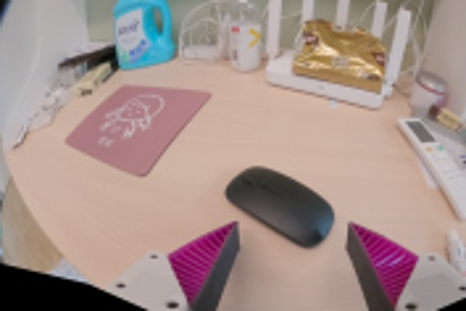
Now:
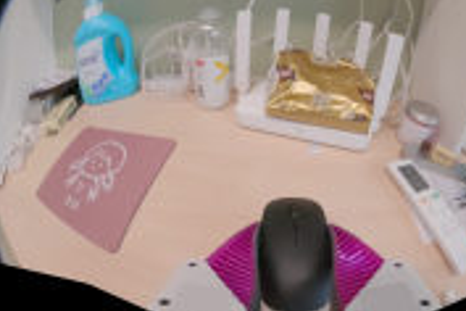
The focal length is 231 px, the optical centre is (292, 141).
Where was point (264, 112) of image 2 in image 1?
[291, 70]
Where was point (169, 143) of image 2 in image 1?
[205, 95]
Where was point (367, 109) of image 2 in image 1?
[380, 71]
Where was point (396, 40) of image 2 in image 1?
[405, 14]
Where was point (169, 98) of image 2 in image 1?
[204, 63]
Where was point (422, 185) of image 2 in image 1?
[428, 138]
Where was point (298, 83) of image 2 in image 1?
[321, 47]
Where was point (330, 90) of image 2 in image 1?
[348, 54]
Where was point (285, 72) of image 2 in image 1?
[310, 38]
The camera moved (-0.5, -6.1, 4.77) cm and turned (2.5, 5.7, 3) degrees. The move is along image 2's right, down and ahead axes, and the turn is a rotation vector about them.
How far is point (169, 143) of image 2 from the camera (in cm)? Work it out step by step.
Same point in image 1: (205, 95)
Lens distortion: too large to triangulate
Depth by eye ≈ 32.7 cm
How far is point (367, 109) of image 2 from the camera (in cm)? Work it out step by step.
Same point in image 1: (380, 71)
Lens distortion: too large to triangulate
Depth by eye ≈ 30.9 cm
